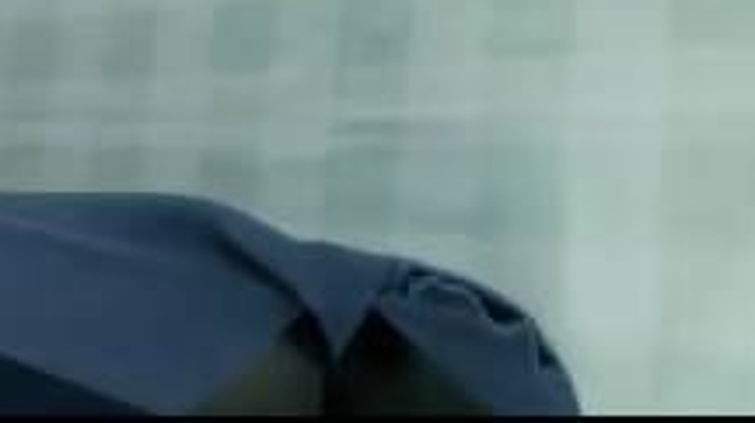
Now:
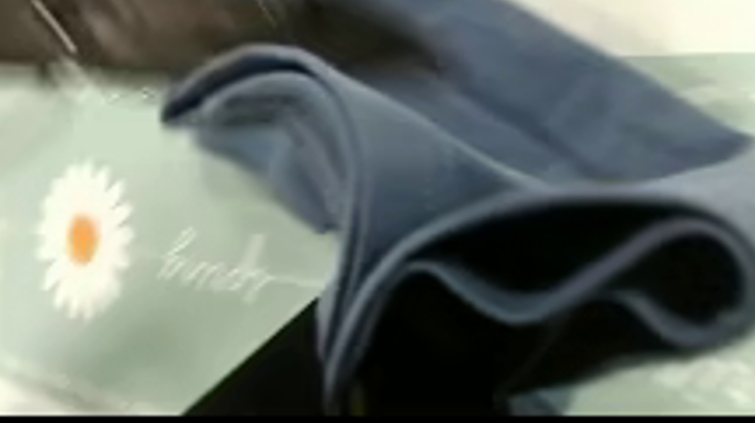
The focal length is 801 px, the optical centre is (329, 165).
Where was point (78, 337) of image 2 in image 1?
out of view
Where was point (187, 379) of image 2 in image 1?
out of view
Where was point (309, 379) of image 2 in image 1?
on the gripper
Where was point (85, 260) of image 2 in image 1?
out of view
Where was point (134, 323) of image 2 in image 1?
out of view
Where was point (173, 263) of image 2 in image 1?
out of view
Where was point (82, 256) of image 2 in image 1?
out of view
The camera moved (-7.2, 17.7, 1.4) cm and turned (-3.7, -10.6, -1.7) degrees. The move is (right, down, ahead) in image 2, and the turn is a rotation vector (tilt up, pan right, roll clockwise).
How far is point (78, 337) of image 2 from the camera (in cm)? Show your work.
Same point in image 1: out of view, so can't triangulate
Depth by eye ≈ 63.9 cm
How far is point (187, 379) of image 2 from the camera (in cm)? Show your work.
Same point in image 1: out of view, so can't triangulate
Depth by eye ≈ 55.9 cm
